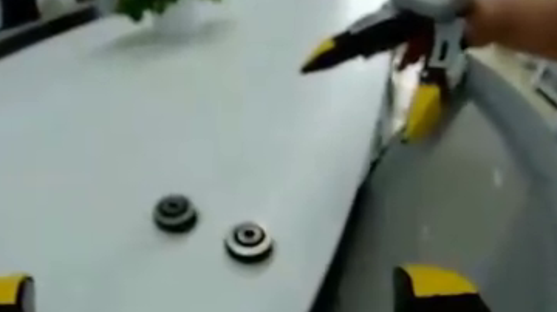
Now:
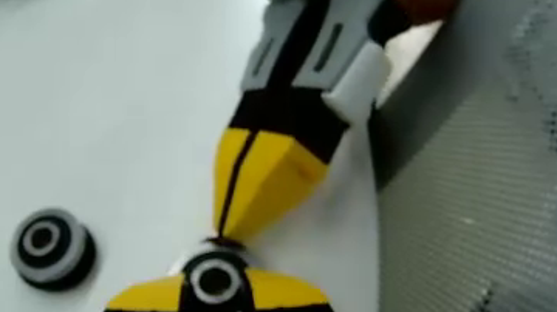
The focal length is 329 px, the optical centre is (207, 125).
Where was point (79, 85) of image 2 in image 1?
[195, 133]
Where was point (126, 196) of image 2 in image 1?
[217, 196]
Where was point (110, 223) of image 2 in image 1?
[207, 207]
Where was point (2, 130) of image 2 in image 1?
[142, 150]
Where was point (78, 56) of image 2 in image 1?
[194, 112]
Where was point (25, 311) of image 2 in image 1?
[153, 240]
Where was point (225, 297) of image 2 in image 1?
[255, 239]
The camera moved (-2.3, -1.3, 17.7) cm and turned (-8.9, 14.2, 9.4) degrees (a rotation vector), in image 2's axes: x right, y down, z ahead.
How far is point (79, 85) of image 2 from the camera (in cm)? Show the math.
Same point in image 1: (195, 133)
Lens distortion: too large to triangulate
Depth ~ 27.8 cm
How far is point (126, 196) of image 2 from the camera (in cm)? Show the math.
Same point in image 1: (217, 196)
Lens distortion: small
With the camera's turn undone = (217, 196) rotated by (8.9, -14.2, -9.4) degrees = (143, 149)
Parallax in y = 149 - 196 = -47 px
Pixels from centre = 149 - 125 = 24 px
Depth = (focal length * move down - pixels from centre * move ahead) / parallax = (329 * (-1.3) - 24 * 17.7) / (-47) = (-427.7 - 424.8) / (-47) = -852.5 / (-47) = 18.1 cm
